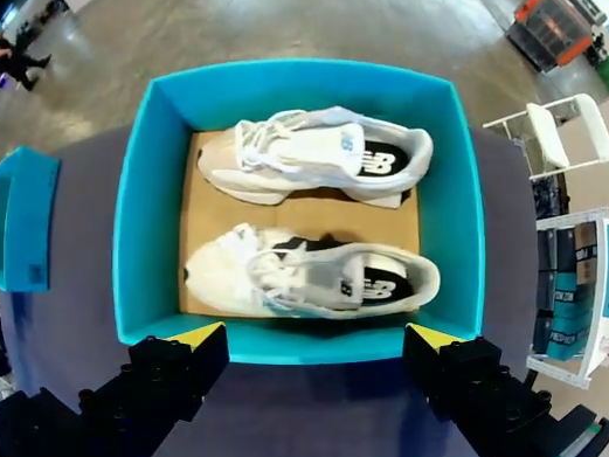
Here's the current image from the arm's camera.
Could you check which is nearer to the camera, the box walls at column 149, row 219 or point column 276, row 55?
The box walls at column 149, row 219
